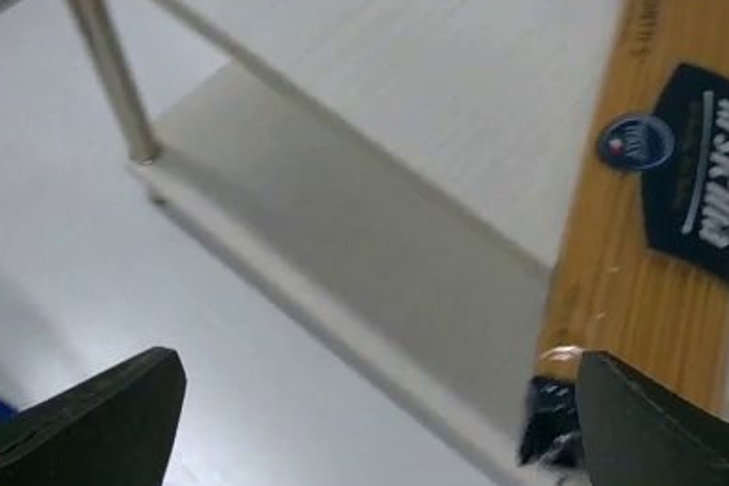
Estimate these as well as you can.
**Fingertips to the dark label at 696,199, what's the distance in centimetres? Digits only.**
18.6

